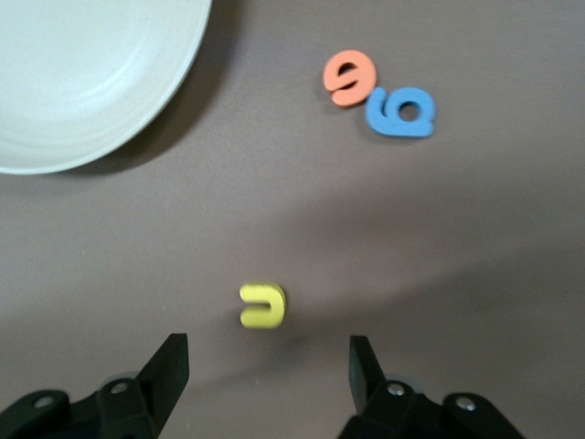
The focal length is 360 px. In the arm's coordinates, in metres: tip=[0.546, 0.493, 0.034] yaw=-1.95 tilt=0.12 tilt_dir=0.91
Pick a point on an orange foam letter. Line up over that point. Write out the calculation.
Orange foam letter: pixel (350, 78)
Where the gripper would land: (280, 325)
Gap right in the picture ≈ 0.037 m
Gap up in the picture ≈ 0.129 m
Picture right, in the arm's axes = (cos(yaw), sin(yaw)) = (cos(-1.95), sin(-1.95)) = (-0.370, -0.929)
Picture up, in the arm's axes = (-sin(yaw), cos(yaw)) = (0.929, -0.370)
Move = gap right × picture right + gap up × picture up = 0.037 × (-0.370, -0.929) + 0.129 × (0.929, -0.370) = (0.106, -0.082) m
Target = tip + move = (0.546, 0.493) + (0.106, -0.082) = (0.652, 0.411) m
Distance to move = √(0.106² + (-0.082)²) = 0.134 m
Already lined up (within 0.02 m)? 0.134 ≥ 0.02, so no
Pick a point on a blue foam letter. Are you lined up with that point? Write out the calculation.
Blue foam letter: pixel (402, 112)
Where the gripper would land: (280, 325)
Gap right in the picture ≈ 0.065 m
Gap up in the picture ≈ 0.113 m
Picture right, in the arm's axes = (cos(yaw), sin(yaw)) = (cos(-1.95), sin(-1.95)) = (-0.370, -0.929)
Picture up, in the arm's axes = (-sin(yaw), cos(yaw)) = (0.929, -0.370)
Move = gap right × picture right + gap up × picture up = 0.065 × (-0.370, -0.929) + 0.113 × (0.929, -0.370) = (0.081, -0.102) m
Target = tip + move = (0.546, 0.493) + (0.081, -0.102) = (0.627, 0.391) m
Distance to move = √(0.081² + (-0.102)²) = 0.130 m
Lined up (within 0.02 m)? 0.130 ≥ 0.02, so no
